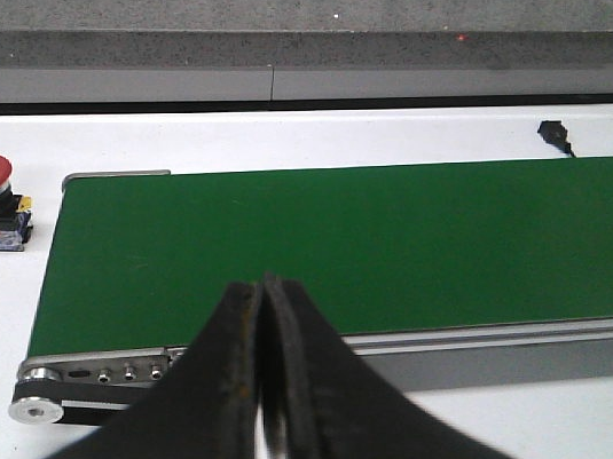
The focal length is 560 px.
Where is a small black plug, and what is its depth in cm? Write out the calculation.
Location: (551, 131)
Endpoints: (543, 121), (572, 150)
Size in the image = sqrt((572 - 543)**2 + (150 - 121)**2) = 41 px
Physical size ~ 4.2 cm
Depth = focal length * physical size / size in the image = 560 * 4.2 / 41 = 57.4 cm
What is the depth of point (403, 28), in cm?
55.9
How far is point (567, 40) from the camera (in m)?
0.583
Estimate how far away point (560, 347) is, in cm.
37.3
